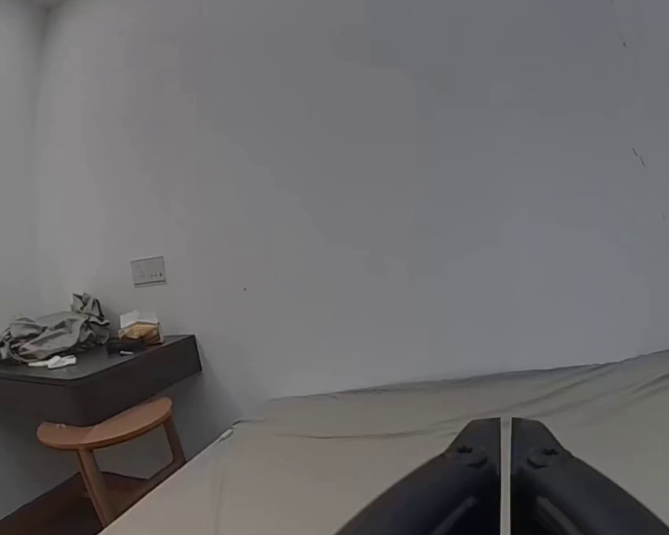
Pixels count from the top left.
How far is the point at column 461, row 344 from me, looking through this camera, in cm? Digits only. 140.2
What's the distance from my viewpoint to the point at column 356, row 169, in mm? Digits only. 1464
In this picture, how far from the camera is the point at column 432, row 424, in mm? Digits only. 1144
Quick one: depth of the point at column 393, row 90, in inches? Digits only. 55.3
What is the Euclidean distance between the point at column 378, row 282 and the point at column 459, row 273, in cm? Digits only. 26.0
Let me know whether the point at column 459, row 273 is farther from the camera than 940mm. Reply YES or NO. YES.
